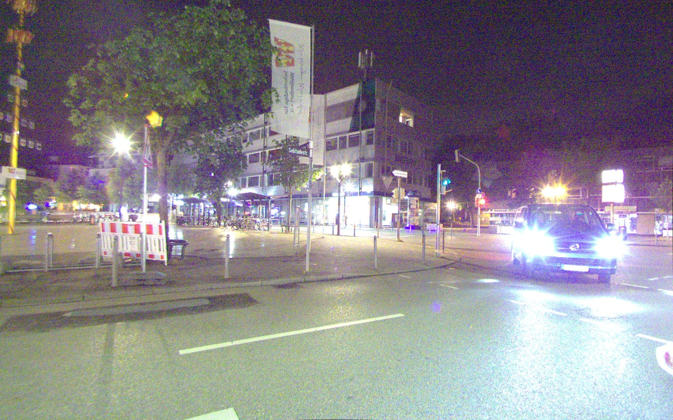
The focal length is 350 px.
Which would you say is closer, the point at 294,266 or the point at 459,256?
the point at 294,266

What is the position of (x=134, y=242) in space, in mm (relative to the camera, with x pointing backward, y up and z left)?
(-8922, -732, 5298)

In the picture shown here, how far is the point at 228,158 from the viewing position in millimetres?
30092

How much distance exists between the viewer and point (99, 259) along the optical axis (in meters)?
8.93

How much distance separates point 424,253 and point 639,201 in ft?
146

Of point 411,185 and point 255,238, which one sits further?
point 411,185

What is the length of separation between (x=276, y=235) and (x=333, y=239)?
10.9 feet

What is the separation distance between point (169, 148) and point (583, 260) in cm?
1122

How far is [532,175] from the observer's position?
4408cm

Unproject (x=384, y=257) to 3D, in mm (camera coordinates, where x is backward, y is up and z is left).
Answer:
(-11656, -1446, -1545)

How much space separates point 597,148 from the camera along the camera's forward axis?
40952mm

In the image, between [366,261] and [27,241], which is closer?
[366,261]

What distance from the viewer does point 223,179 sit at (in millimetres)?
29857

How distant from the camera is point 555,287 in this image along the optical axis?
285 inches

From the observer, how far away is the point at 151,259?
899 cm

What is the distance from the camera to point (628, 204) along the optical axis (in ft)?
141

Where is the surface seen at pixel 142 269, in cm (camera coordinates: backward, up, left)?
(-776, -124, 443)

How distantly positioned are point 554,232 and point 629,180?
41.7m

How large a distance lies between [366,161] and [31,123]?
30.0m

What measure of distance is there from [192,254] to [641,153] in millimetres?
53116

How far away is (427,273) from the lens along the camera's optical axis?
8.78m

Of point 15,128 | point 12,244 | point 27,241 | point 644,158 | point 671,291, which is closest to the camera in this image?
point 671,291

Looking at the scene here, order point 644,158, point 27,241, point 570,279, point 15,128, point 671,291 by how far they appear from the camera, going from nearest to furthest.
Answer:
1. point 671,291
2. point 570,279
3. point 27,241
4. point 15,128
5. point 644,158
